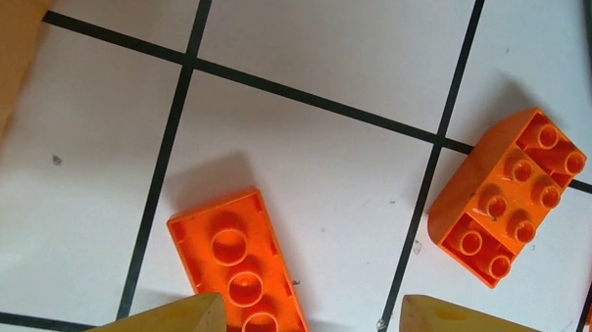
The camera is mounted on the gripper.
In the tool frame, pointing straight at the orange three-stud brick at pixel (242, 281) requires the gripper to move down.
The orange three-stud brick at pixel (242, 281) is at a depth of 13.3 centimetres.
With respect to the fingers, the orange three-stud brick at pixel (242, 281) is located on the left.
